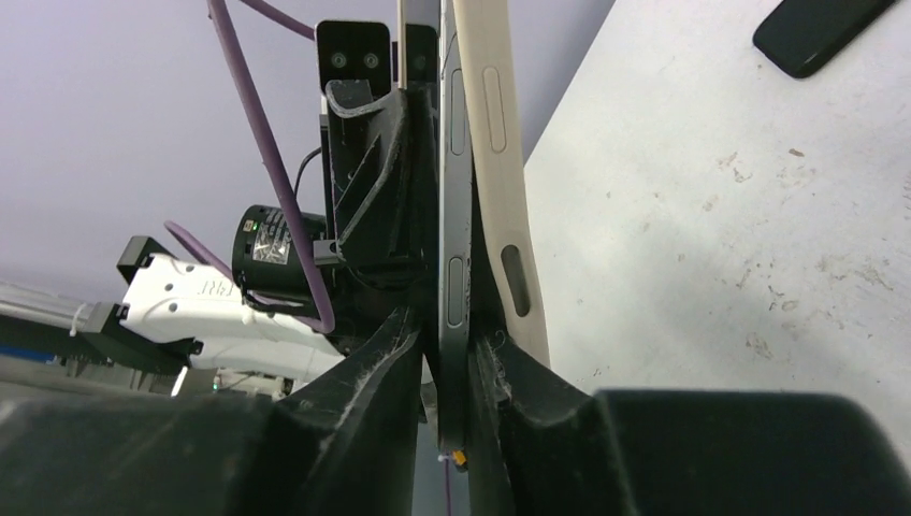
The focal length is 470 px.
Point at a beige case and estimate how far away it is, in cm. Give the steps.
Pixel: (501, 217)
Endpoints: (477, 186), (524, 180)
Apparent size = sqrt((524 - 477)^2 + (186 - 180)^2) = 47 px
Physical size: about 1.1 cm
Distance from the camera = focal length * physical size / apparent size = 470 * 1.1 / 47 = 11.0 cm
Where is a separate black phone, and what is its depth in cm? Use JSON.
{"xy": [811, 27], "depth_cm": 33.6}
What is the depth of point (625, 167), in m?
0.495
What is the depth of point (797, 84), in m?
0.342
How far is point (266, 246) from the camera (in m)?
0.279
